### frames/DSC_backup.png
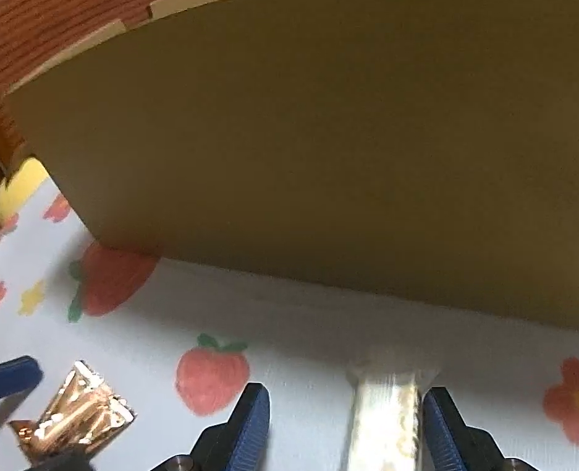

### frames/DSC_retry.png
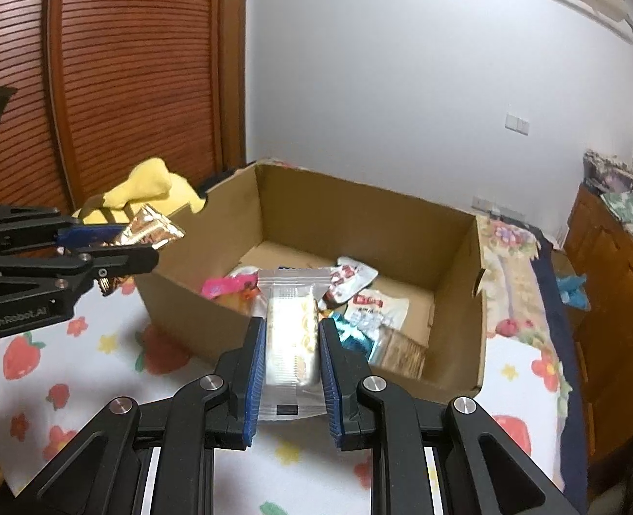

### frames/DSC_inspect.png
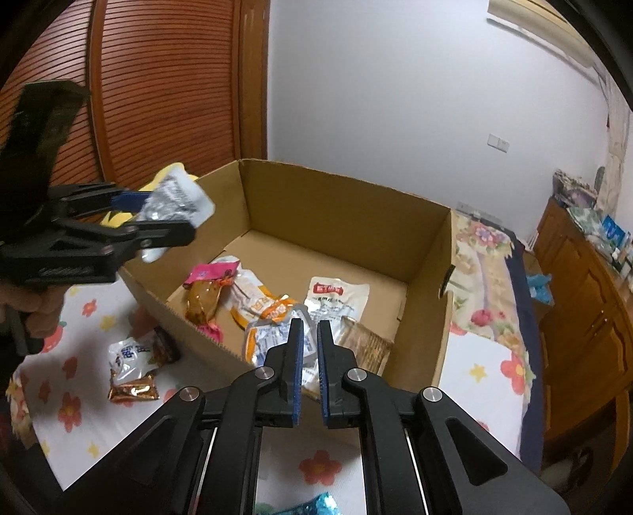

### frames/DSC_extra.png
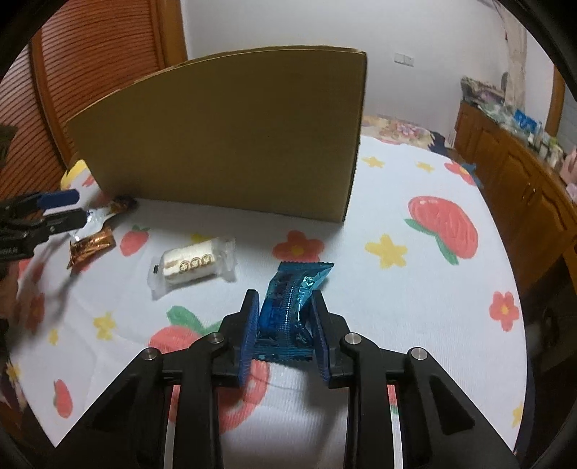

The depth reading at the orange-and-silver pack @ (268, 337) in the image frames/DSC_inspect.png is 0.237 m.
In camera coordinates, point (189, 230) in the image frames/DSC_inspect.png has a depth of 0.152 m.
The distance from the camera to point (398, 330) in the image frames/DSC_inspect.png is 0.250 m.
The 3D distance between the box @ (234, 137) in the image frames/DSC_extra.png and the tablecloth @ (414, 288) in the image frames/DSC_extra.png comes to 0.153 m.
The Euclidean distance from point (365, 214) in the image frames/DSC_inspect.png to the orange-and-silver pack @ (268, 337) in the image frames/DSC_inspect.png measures 0.184 m.
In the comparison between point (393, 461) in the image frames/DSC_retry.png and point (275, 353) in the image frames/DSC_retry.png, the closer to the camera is point (393, 461) in the image frames/DSC_retry.png.
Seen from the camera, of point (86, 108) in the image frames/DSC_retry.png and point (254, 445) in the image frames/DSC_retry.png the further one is point (86, 108) in the image frames/DSC_retry.png.
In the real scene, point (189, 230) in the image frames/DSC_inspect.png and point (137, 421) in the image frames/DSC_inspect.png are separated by 0.205 m, point to point.
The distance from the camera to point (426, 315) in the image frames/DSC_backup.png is 0.142 m.
